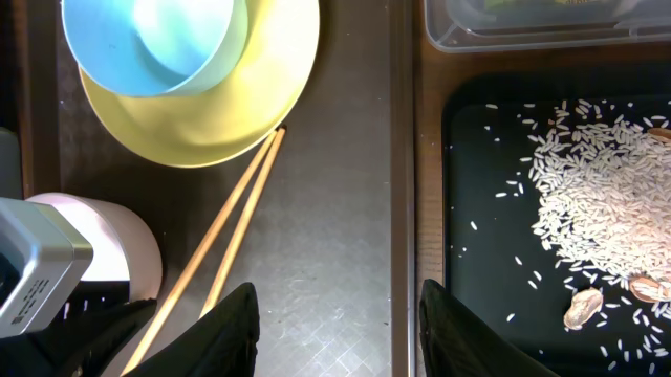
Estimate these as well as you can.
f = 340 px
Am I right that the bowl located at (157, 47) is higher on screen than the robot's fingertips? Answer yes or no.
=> Yes.
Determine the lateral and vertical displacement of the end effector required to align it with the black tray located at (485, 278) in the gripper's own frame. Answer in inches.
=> right: 3.9, down: 2.9
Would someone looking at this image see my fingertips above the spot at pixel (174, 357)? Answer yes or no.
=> Yes.
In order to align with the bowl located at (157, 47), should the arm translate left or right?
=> left
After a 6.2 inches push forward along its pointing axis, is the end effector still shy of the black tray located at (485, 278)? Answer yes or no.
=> No.
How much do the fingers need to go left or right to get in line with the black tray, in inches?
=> right: 3.9
